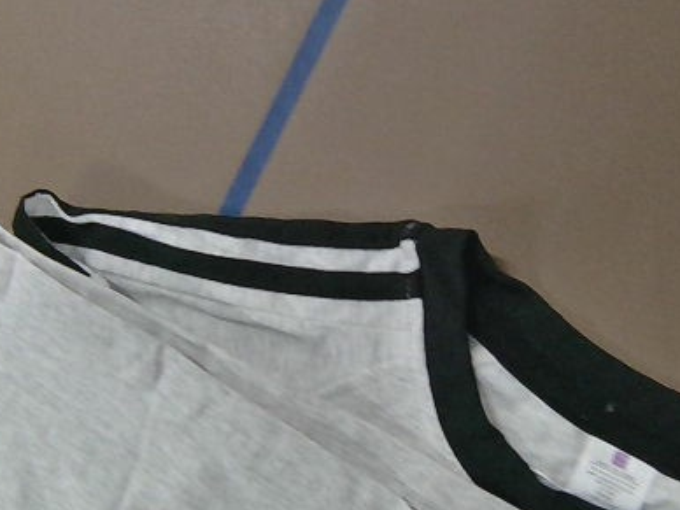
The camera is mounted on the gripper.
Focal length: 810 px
Tell me whether point x=575, y=354 is closer to the camera than point x=184, y=358. Answer: yes
Estimate the true distance between point x=141, y=391 and point x=400, y=344. Give it in mm. Answer: 118 millimetres
Along the viewing direction, how far away is point x=400, y=344? Give it in mm. Answer: 318 millimetres
Which of point x=524, y=346 and point x=141, y=391 is at the greater distance from the camera? Answer: point x=141, y=391
